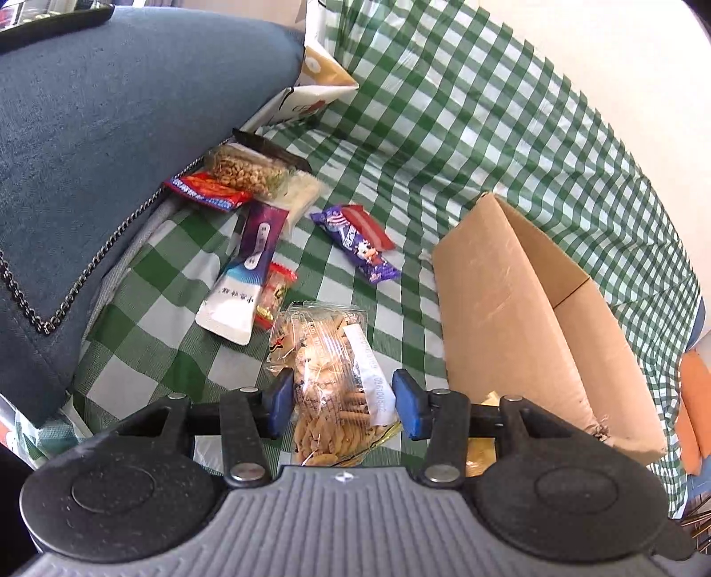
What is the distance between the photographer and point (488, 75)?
51.1 cm

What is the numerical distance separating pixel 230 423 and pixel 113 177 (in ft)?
0.562

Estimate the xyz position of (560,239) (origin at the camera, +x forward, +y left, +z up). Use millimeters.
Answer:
(673, -519, 137)

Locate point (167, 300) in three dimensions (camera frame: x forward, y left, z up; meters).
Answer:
(0.201, 0.121, -0.003)

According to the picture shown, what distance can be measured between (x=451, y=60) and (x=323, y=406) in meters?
0.655

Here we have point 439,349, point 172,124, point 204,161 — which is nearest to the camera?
point 172,124

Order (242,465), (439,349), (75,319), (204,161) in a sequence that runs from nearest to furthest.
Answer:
(242,465) → (75,319) → (204,161) → (439,349)

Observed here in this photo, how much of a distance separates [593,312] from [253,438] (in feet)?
1.906

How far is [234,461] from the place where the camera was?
0.063m

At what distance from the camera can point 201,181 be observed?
270mm

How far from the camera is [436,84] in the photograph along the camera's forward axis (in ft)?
1.648

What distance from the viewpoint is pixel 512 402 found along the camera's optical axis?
88 millimetres

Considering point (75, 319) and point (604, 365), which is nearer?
point (75, 319)

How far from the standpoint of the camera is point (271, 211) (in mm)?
301

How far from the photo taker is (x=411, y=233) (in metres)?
0.490

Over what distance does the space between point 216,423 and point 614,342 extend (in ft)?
1.796

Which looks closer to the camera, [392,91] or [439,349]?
[439,349]

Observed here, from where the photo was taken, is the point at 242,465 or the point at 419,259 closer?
the point at 242,465

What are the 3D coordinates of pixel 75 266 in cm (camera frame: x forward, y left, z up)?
(13.9, 15.3, 1.7)

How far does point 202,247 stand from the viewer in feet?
0.812

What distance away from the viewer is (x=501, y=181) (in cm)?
60.8

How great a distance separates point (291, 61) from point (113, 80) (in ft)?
1.241

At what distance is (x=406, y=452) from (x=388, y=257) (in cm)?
24.6
